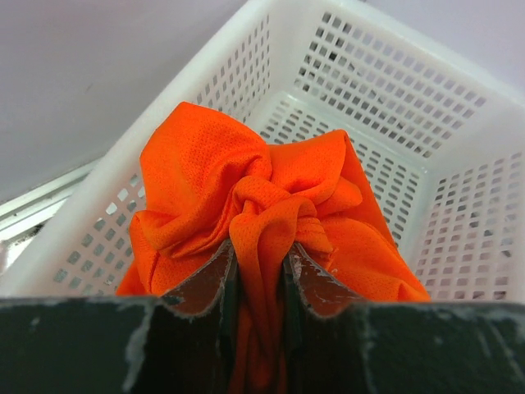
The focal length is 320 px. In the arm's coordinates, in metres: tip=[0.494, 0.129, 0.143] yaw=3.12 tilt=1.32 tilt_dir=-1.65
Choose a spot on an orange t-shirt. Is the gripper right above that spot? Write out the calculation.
Orange t-shirt: pixel (262, 205)
Going straight down, the gripper lands at: (262, 237)
Error right in the image ≈ -0.007 m
Error up in the image ≈ 0.003 m
Image right, in the arm's axes = (cos(yaw), sin(yaw)) = (cos(3.12), sin(3.12)) = (-1.000, 0.022)
Image up, in the arm's axes = (-sin(yaw), cos(yaw)) = (-0.022, -1.000)
Move = error right × image right + error up × image up = -0.007 × (-1.000, 0.022) + 0.003 × (-0.022, -1.000) = (0.007, -0.003) m
Target = tip + move = (0.494, 0.129) + (0.007, -0.003) = (0.501, 0.126) m
Distance to move = √(0.007² + (-0.003)²) = 0.008 m
Lined up (within 0.02 m)? 0.008 < 0.02, so yes
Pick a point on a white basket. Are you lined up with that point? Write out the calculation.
White basket: pixel (385, 90)
Going straight down, the gripper lands at: (262, 237)
Error right in the image ≈ 0.136 m
Error up in the image ≈ 0.175 m
Image right, in the arm's axes = (cos(yaw), sin(yaw)) = (cos(3.12), sin(3.12)) = (-1.000, 0.022)
Image up, in the arm's axes = (-sin(yaw), cos(yaw)) = (-0.022, -1.000)
Move = error right × image right + error up × image up = 0.136 × (-1.000, 0.022) + 0.175 × (-0.022, -1.000) = (-0.140, -0.172) m
Target = tip + move = (0.494, 0.129) + (-0.140, -0.172) = (0.354, -0.043) m
Distance to move = √((-0.140)² + (-0.172)²) = 0.222 m
Lined up (within 0.02 m)? 0.222 ≥ 0.02, so no
